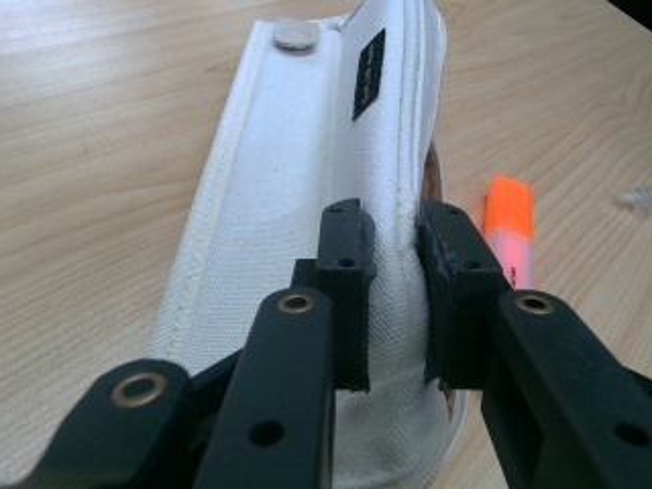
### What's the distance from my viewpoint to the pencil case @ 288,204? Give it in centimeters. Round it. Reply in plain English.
Relative to the camera, the pencil case @ 288,204 sits at a depth of 20 centimeters.

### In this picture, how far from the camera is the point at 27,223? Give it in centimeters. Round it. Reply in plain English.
The camera sees the point at 27,223 at a depth of 18 centimeters.

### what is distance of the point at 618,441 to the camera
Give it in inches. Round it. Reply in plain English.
Looking through the camera, the point at 618,441 is about 2 inches away.

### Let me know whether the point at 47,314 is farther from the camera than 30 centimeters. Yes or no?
No.

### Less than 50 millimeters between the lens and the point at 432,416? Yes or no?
No.

